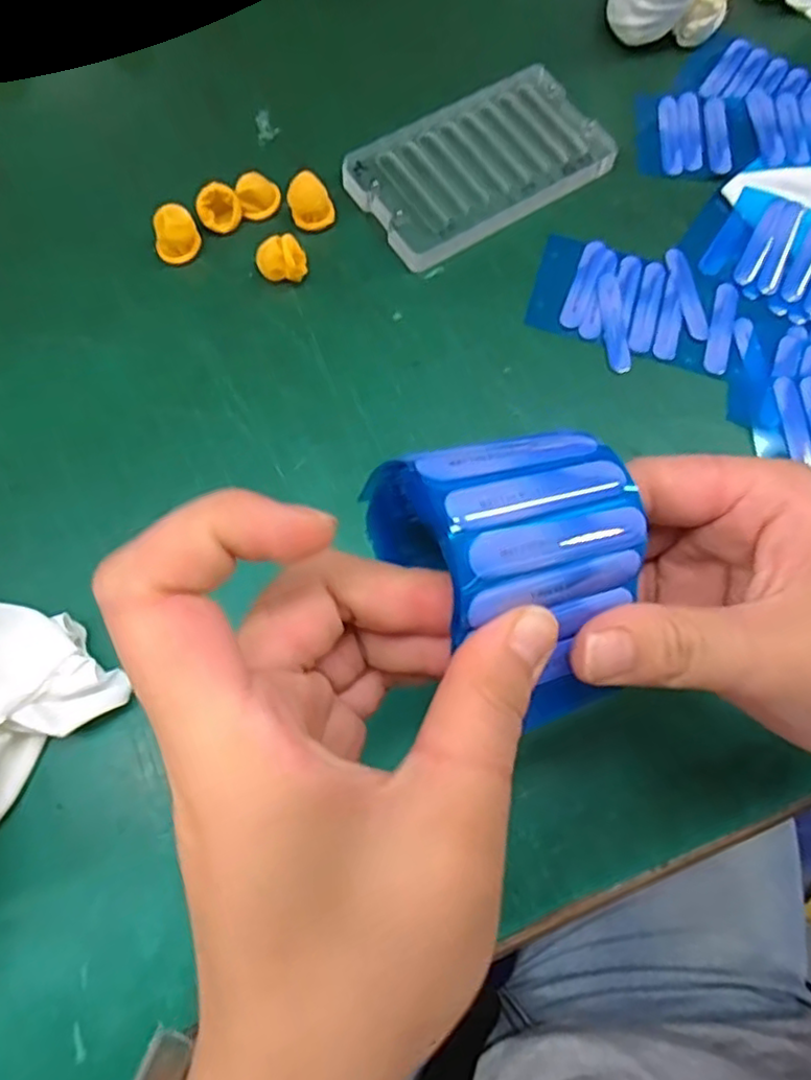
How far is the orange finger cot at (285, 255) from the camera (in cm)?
30.6
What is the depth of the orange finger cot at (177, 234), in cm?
30.8
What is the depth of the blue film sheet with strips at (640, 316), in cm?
31.6
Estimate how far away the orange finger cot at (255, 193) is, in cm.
32.0
